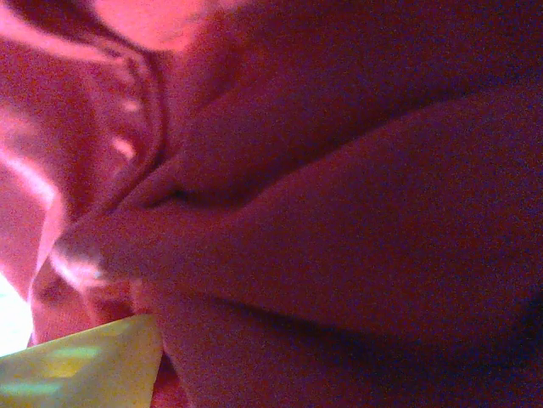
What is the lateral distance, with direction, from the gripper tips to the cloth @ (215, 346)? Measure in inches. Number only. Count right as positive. -0.5
